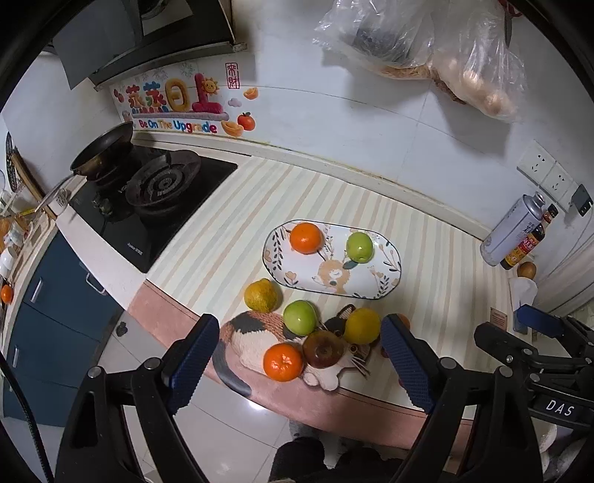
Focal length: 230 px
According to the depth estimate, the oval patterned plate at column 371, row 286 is 42.7 centimetres from the camera.
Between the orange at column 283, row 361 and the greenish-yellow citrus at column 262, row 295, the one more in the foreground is the orange.
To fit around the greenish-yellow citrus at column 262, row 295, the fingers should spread 5.5 centimetres.
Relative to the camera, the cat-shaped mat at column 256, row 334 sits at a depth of 38.5 centimetres.
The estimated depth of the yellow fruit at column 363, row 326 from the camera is 34.4 centimetres.
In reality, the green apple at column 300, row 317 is 5.9 centimetres wide.
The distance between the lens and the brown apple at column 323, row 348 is 32.3 centimetres.
